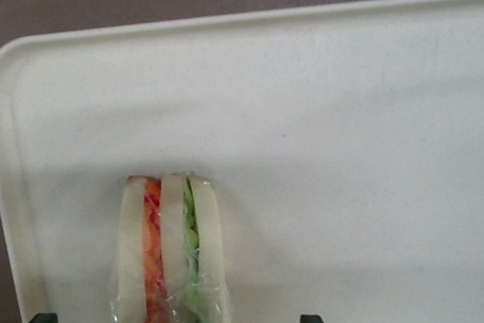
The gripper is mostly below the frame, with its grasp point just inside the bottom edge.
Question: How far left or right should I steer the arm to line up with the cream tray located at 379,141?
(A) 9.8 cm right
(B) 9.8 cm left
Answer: (A) 9.8 cm right

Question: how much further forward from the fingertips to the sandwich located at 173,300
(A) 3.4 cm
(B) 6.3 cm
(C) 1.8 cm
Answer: (C) 1.8 cm

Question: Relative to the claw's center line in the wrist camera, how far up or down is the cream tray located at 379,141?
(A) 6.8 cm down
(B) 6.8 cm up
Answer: (B) 6.8 cm up

